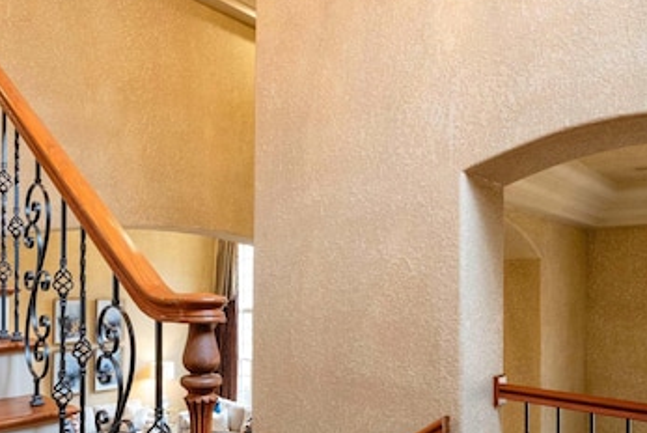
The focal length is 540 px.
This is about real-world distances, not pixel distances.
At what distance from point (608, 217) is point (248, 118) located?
3343 millimetres

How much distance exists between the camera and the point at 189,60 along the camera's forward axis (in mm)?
4610

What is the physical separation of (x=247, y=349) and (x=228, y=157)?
15.4 ft

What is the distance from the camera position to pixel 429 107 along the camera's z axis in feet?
7.88

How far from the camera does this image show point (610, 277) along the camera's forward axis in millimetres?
5470

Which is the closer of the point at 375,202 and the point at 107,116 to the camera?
the point at 375,202

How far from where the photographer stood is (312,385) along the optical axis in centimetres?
265

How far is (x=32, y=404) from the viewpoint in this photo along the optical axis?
4.97 ft

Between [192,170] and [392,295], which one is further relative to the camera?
[192,170]

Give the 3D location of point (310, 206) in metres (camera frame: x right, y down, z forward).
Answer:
(-0.08, -0.04, 2.78)

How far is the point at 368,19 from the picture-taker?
265 centimetres

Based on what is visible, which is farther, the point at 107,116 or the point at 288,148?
the point at 107,116

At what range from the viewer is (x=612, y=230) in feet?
18.2

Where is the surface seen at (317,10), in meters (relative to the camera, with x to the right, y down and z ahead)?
(-0.05, -1.02, 2.88)

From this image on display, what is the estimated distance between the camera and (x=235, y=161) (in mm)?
4871

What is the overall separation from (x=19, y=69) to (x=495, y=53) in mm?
2957

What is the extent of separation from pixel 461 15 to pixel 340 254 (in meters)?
1.11

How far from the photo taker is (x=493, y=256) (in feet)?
8.00

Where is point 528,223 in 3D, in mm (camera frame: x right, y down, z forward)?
(1520, 78, 4402)

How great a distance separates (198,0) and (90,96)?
1448 mm

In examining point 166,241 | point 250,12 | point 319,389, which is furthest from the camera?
point 166,241

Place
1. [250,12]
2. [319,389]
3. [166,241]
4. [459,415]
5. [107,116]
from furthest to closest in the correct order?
[166,241] → [250,12] → [107,116] → [319,389] → [459,415]

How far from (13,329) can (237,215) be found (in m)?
3.01
